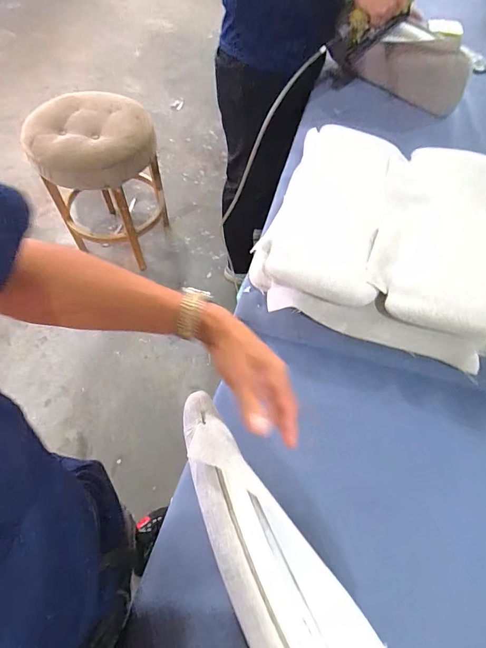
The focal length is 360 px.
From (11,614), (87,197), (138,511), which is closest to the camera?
(11,614)

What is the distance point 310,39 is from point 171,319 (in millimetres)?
880

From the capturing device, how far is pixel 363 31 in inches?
33.55

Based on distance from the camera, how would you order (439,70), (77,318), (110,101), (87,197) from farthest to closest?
(87,197), (110,101), (439,70), (77,318)

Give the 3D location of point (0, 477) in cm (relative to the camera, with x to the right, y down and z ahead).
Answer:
(-16.0, 10.1, 24.0)

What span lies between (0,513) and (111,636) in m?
0.30

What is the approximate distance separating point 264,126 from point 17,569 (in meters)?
1.01

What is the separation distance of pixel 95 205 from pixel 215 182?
0.68 metres

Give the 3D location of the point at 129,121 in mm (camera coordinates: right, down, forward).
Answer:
(-402, -715, 1291)

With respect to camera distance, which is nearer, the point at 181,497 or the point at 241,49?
the point at 181,497

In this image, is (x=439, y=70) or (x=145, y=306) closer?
(x=145, y=306)

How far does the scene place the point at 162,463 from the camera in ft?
4.19

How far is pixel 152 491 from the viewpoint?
1.23 metres

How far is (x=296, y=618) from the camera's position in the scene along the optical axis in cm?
33.7

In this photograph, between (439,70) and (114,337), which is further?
(114,337)

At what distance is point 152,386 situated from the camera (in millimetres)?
1444

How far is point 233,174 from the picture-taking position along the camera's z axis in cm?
123.5

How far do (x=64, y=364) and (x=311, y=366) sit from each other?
48.03 inches

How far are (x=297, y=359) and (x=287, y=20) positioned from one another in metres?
0.81

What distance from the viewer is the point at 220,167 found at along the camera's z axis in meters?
2.10

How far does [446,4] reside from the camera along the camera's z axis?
4.327 ft

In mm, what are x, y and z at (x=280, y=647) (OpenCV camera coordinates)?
(33, 287, 324)

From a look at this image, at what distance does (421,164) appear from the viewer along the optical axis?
73.6 centimetres
